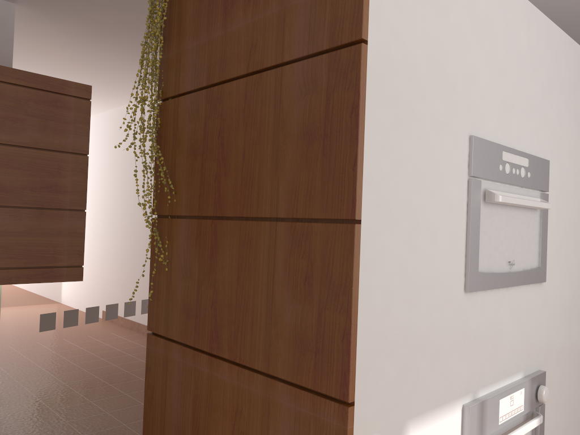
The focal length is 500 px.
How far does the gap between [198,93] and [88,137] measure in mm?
1786

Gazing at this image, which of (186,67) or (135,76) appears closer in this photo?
(186,67)

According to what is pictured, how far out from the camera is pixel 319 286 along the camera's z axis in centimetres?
117

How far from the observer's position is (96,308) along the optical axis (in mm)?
4383

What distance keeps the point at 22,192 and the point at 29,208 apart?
0.10 m

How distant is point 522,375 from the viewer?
5.76 feet

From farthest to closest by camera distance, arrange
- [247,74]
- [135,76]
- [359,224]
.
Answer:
[135,76] → [247,74] → [359,224]

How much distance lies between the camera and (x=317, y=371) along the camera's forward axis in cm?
116

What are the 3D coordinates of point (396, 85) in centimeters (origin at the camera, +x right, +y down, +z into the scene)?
(25, -31, 120)

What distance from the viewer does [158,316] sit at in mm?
1686

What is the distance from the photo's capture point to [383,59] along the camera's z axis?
1162 mm

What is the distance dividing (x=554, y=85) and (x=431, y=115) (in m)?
0.93

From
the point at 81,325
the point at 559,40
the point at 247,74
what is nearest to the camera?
the point at 247,74

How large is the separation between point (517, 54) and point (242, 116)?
3.22 feet

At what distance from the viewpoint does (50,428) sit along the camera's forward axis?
2812 mm

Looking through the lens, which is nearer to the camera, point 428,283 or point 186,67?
point 428,283

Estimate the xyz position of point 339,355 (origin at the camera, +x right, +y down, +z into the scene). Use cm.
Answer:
(11, 31, 112)

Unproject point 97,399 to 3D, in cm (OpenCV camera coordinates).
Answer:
(-127, 119, 330)

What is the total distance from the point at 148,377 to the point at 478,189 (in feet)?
4.06

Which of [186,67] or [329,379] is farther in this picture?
[186,67]

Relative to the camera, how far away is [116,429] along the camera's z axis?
283 centimetres

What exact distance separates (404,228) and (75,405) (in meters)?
2.78

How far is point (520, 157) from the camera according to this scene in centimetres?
169
